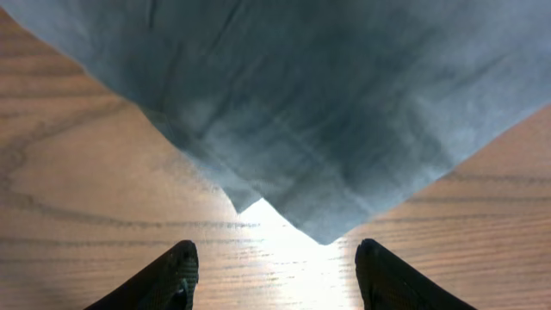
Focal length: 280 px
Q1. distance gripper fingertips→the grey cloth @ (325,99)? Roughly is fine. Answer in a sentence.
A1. The Euclidean distance from the gripper fingertips to the grey cloth @ (325,99) is 7cm.

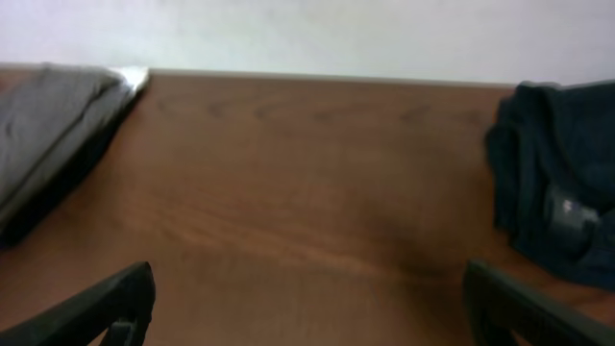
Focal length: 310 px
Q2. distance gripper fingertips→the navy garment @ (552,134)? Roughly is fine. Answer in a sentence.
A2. The Euclidean distance from the gripper fingertips to the navy garment @ (552,134) is 40cm.

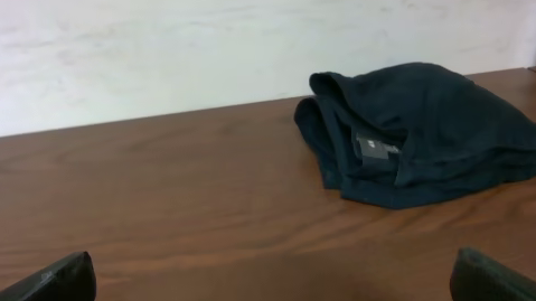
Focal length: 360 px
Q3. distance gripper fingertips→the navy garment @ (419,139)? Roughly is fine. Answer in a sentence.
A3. The Euclidean distance from the gripper fingertips to the navy garment @ (419,139) is 36cm.

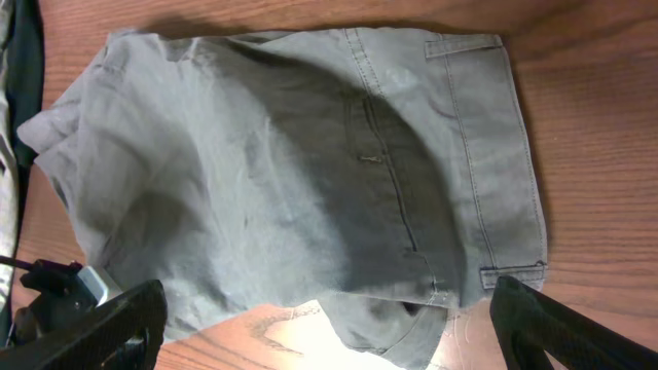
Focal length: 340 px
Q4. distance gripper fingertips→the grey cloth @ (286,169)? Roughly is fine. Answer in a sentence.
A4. The Euclidean distance from the gripper fingertips to the grey cloth @ (286,169) is 10cm.

